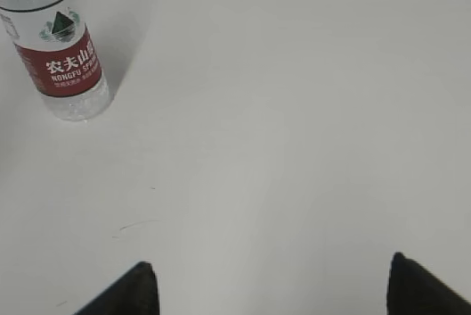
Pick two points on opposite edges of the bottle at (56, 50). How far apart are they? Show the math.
Real size ≈ 6.3 cm
Edges: (25, 67), (89, 34)
Apparent size = √((89 − 25)² + (67 − 34)²) = 72 px
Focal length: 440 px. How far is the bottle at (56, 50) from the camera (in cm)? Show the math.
Depth = focal length × real size ÷ apparent size = 440 × 6.3 ÷ 72 = 38.5 cm
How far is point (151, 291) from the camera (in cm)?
11.2
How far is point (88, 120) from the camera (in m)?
0.445
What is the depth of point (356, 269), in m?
0.366
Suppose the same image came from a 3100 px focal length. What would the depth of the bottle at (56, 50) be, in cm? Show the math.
Depth = focal length × real size ÷ apparent size = 3100 × 6.3 ÷ 72 = 271.2 cm
